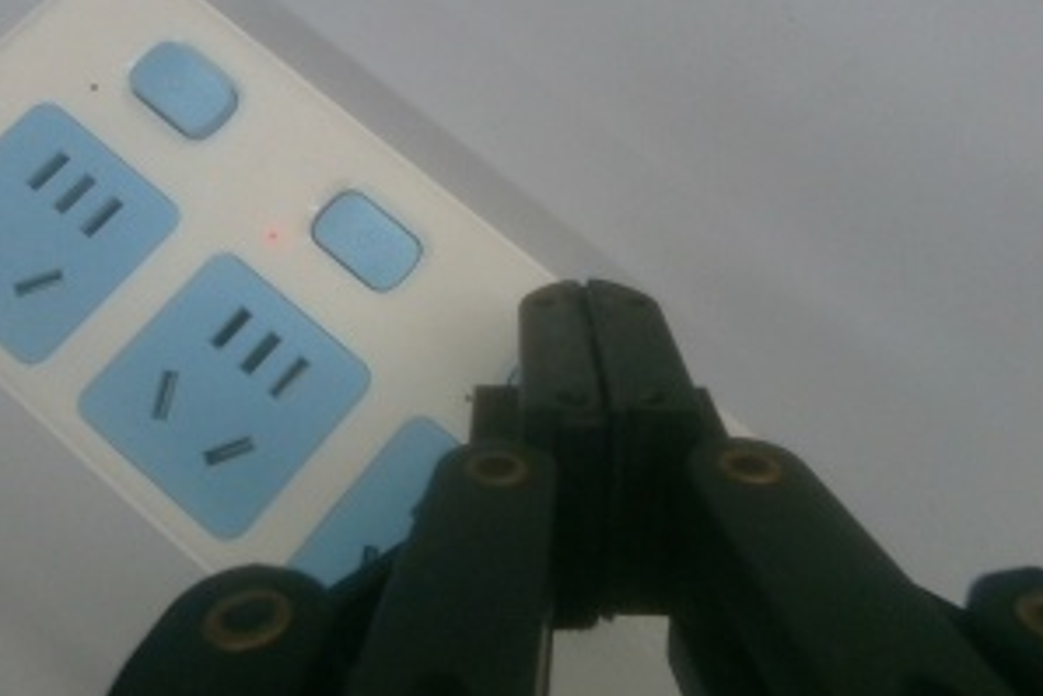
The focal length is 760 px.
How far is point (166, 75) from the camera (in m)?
0.132
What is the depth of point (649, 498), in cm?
8.1
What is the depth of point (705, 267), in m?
0.162
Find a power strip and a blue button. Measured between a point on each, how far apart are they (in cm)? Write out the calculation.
Power strip: at (229, 292), depth ≈ 12.4 cm
Blue button: at (183, 85), depth ≈ 13.1 cm
Offset across the image ≈ 3.7 cm
Depth offset = 13.1 - 12.4 = 0.7 cm
Straight-line distance = √(offset across the image² + depth offset²) = √(3.7² + 0.7²) = 3.8 cm
